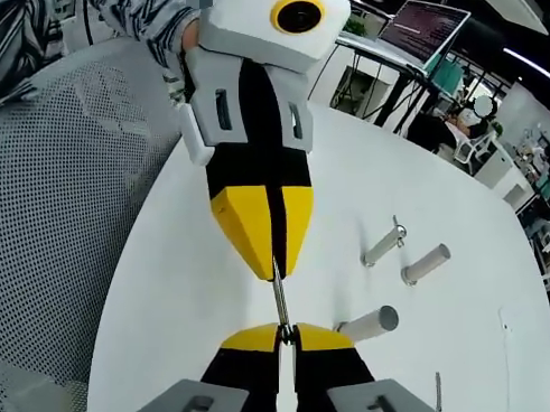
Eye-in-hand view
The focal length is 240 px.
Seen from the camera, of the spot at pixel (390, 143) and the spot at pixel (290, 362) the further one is the spot at pixel (390, 143).
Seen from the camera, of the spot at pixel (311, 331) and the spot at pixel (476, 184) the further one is the spot at pixel (476, 184).
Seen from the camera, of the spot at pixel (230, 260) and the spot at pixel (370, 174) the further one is the spot at pixel (370, 174).
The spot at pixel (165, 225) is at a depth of twenty-one centimetres.
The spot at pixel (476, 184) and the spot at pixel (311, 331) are seventy-nine centimetres apart.
